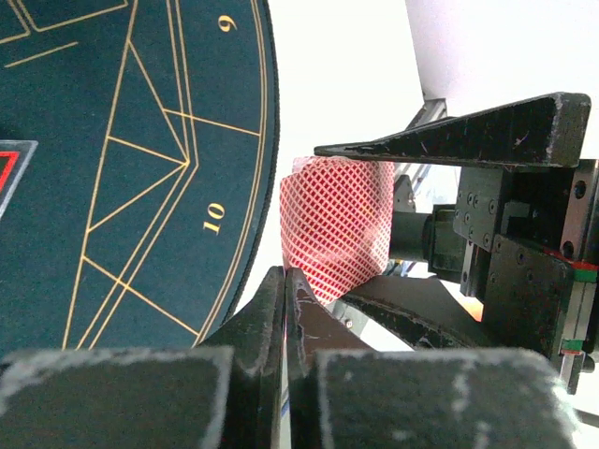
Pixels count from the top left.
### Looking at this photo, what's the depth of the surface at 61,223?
about 21.9 cm

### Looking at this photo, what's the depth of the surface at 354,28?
about 45.9 cm

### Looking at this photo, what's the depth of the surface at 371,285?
about 20.2 cm

